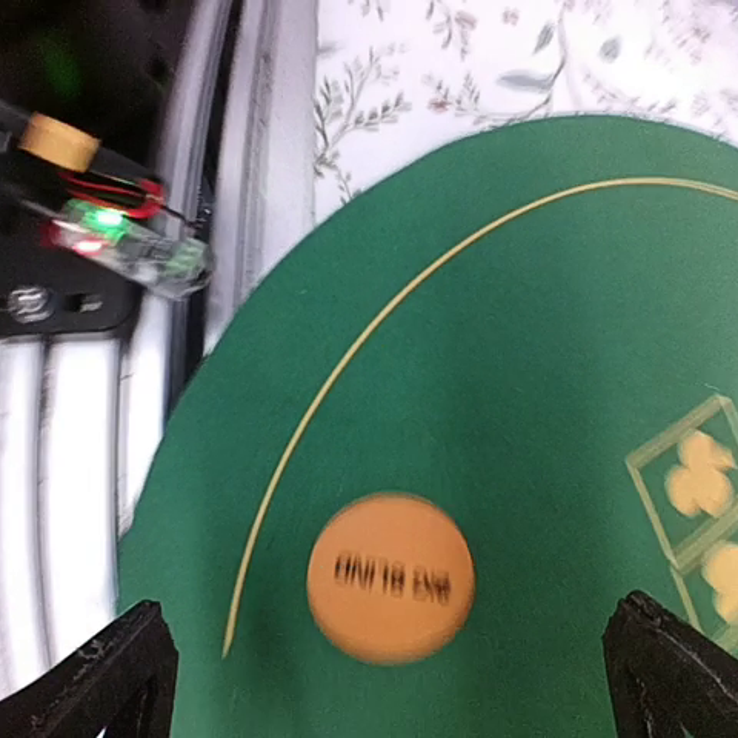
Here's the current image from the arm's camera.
How far to go forward till I'm level with the orange BIG BLIND button located at [389, 577]?
4.3 centimeters ahead.

How far to go forward till I'm level with the flowery cloth located at [417, 76]?
16.6 centimeters ahead.

The gripper should point straight at the flowery cloth located at [417, 76]. How far must it move in each in-plane direction?
Just 1.3 centimeters right and 11.3 centimeters up.

Follow the gripper's pointing line: does it get within 1 centimeter of the orange BIG BLIND button located at [389, 577]? (yes/no)
no

